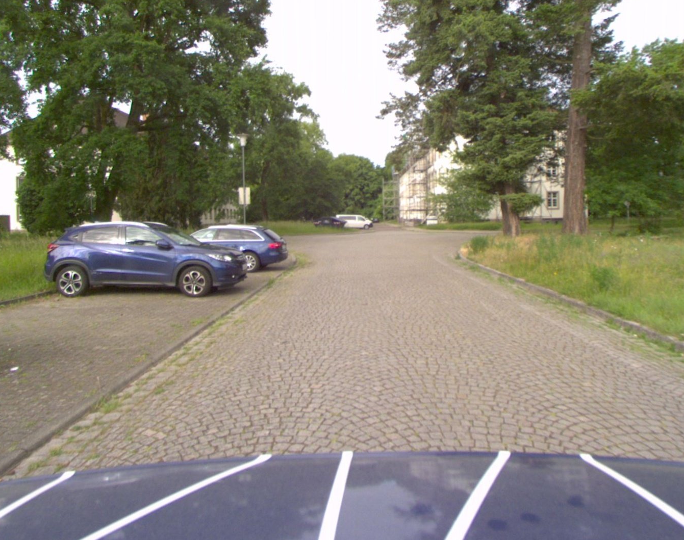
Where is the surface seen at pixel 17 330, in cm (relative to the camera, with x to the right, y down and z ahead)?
(-526, 94, 780)

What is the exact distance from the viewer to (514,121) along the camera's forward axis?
2166 centimetres

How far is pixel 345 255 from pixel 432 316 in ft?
40.8

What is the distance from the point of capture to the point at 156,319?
841 cm

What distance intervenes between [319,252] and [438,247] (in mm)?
6589

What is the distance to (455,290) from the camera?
1067cm

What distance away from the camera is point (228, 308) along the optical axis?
9395 mm

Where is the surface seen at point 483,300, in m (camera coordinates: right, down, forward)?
(2.86, 0.58, 9.38)

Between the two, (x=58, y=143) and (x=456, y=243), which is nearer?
(x=456, y=243)

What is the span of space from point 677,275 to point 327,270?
31.6 feet

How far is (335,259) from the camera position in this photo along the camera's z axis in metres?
19.2

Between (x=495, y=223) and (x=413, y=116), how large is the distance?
72.9 ft

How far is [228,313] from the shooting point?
28.9 ft

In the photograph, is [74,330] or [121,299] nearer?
[74,330]

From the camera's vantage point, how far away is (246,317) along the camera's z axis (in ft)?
28.2

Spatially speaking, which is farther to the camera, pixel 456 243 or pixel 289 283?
pixel 456 243

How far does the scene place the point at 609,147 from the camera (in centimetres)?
2391

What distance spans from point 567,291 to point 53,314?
32.7ft

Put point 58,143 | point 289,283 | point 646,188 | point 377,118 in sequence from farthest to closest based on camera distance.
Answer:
point 58,143 → point 377,118 → point 646,188 → point 289,283

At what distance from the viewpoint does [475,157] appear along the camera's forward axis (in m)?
20.9

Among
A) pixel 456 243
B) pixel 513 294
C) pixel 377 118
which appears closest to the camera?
pixel 513 294

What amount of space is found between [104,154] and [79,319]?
21257 millimetres

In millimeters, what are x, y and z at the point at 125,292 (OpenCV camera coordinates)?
(-4530, 435, 9933)
